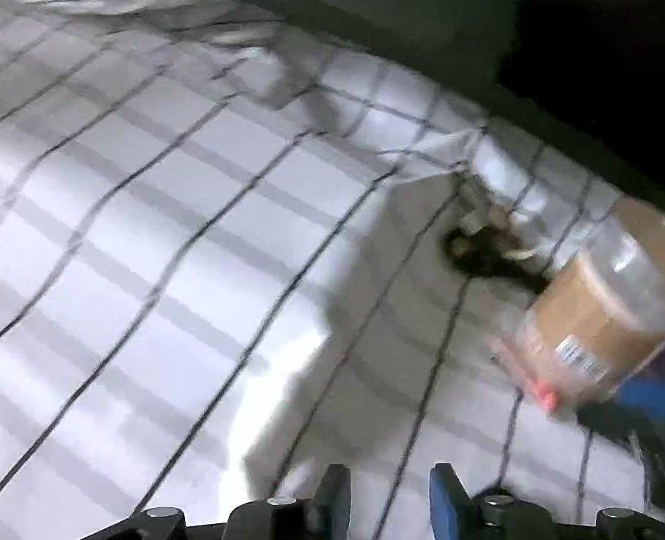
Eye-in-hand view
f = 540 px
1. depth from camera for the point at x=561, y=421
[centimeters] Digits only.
26.2
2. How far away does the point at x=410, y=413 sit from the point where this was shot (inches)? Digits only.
9.5
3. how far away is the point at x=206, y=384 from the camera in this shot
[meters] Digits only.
0.216
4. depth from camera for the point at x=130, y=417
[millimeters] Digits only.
203
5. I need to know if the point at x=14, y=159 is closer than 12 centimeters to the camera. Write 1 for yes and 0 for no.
0
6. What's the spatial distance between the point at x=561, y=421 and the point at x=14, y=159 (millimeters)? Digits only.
320
